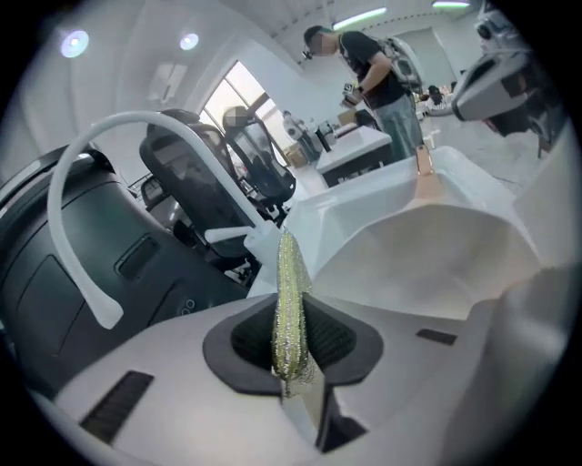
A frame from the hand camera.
Q: i need the depth for the surface at (350, 171)
A. 661mm
B. 313mm
A: A
Q: So how far is the scrubber at (289, 299) from the surface at (366, 312)?
A. 50mm
B. 23mm
A: A
Q: Give the depth of the scrubber at (289, 299) relative to the camera.
A. 90mm
B. 62mm
A: A
Q: how far apart the surface at (393, 292) and the surface at (180, 258)
A. 762mm
B. 1229mm
C. 473mm
D. 293mm
A: C
Q: Work out how far the surface at (393, 292) is from the camera's viewpoint.
A. 122mm
B. 298mm
C. 191mm
D. 467mm
A: C
Q: depth from camera for the surface at (188, 250)
A. 166mm
B. 238mm
C. 339mm
A: C
Q: distance the surface at (178, 224) and the surface at (350, 171)
A. 1268mm
B. 2839mm
C. 1897mm
D. 4248mm
A: A
